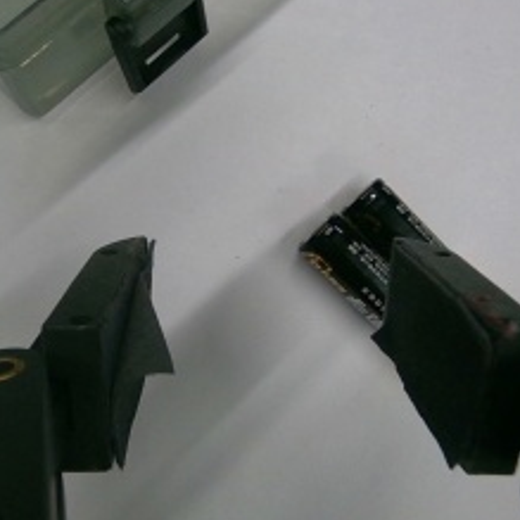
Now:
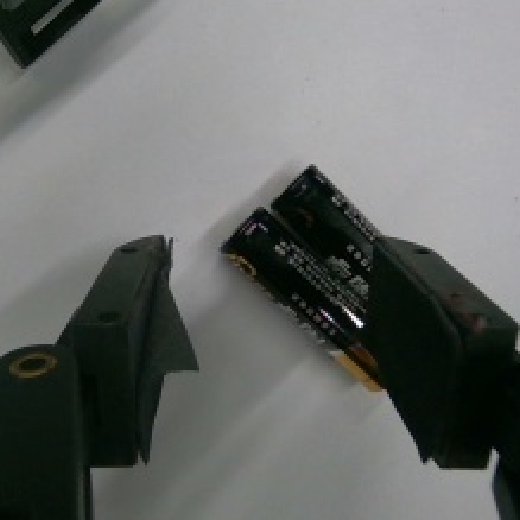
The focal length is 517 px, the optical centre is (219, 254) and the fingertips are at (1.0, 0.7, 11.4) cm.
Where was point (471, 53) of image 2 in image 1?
[514, 86]
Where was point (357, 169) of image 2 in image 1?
[415, 184]
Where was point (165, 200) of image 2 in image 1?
[249, 206]
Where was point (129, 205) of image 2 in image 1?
[218, 210]
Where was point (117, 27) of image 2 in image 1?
[212, 60]
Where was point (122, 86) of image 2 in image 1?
[214, 110]
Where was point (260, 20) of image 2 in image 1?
[331, 55]
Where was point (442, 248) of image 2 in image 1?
[483, 255]
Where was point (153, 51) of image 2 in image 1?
[241, 81]
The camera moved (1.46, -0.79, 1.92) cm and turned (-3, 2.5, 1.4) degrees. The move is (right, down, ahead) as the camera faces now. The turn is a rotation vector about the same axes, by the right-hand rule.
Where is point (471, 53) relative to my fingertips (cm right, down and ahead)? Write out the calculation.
In image 1: (514, 86)
Lens distortion: small, but the point shifts too little to triangulate reliably
Depth ≈ 14.0 cm
Right of the camera = (x − centre x) × depth ÷ focal length = (471 − 219) × 14.0 ÷ 517 = 6.8 cm
Down from the camera = (y − centre y) × depth ÷ focal length = (53 − 254) × 14.0 ÷ 517 = -5.4 cm
From the fingertips = (right, down, depth) − fingertips = (6.8, -5.4, 14.0) − (1.0, 0.7, 11.4) = (5.8, -6.1, 2.6) cm
Between the fingers? no
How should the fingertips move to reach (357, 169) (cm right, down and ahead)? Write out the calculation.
In image 1: (415, 184)
Lens distortion: small
Corrected for the turn = (415, 184) rotated by (3, -2.5, -1.4) degrees = (389, 153)
Disparity in x = 389 − 357 = 32 px
Pixels from centre = 389 − 219 = 170 px
Depth = (focal length × move right − pixels from centre × move ahead) ÷ disparity = (517 × 1.46 − 170 × 1.92) ÷ 32 = (754.82 − 326.4) ÷ 32 = 428.42 ÷ 32 = 13.4 cm
Right of the camera = (x − centre x) × depth ÷ focal length = (357 − 219) × 13.4 ÷ 517 = 3.6 cm
Down from the camera = (y − centre y) × depth ÷ focal length = (169 − 254) × 13.4 ÷ 517 = -2.2 cm
From the fingertips = (right, down, depth) − fingertips = (3.6, -2.2, 13.4) − (1.0, 0.7, 11.4) = (2.6, -2.9, 2.0) cm
Between the fingers? no
